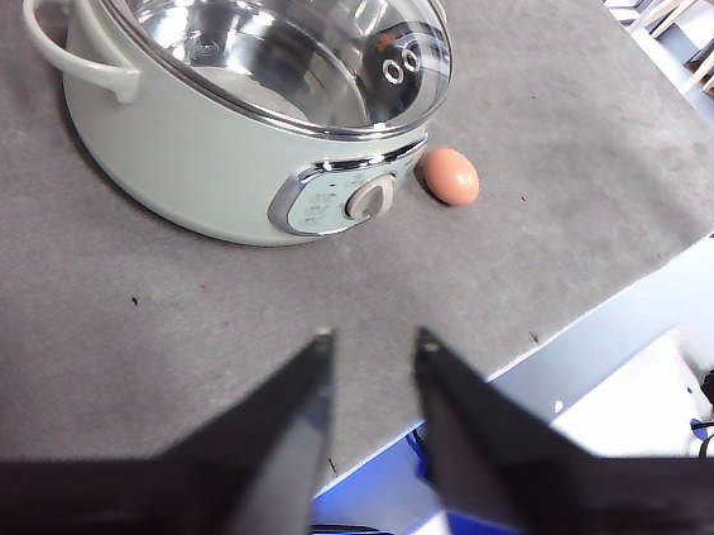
relative to the lid, is the egg down or up in the photo
Options: down | up
Answer: down
Moving the lid toward the egg: is that a move to the left or to the right in this view?
Options: right | left
Answer: right
To bring the egg over to the pot near 258,73, does the robot need to move it down or up in the image?
Options: up | down
Answer: up
Would a person carrying the egg over to the pot near 258,73 have to move it toward the right or the left side of the photo?
Options: left | right
Answer: left
Is the measured width of the egg above 20 millimeters?
Options: No | Yes
Answer: Yes
